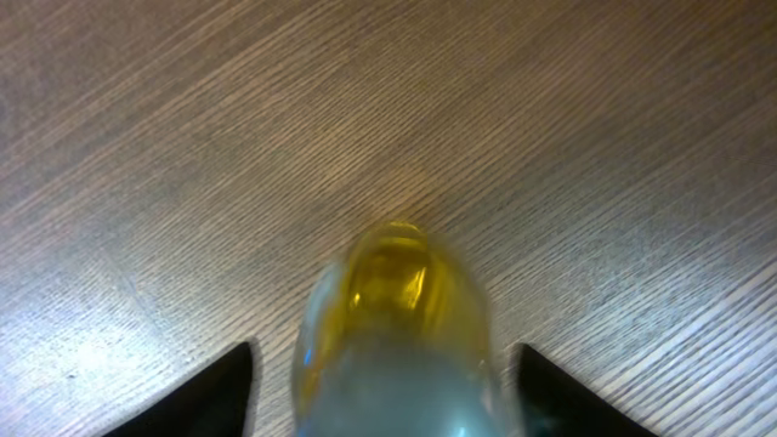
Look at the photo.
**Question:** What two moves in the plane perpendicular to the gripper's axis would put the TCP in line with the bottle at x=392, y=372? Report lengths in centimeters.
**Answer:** 0.4 cm right / 8.7 cm down.

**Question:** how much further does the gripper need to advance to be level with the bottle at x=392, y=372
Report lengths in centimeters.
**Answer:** 8.1 cm.

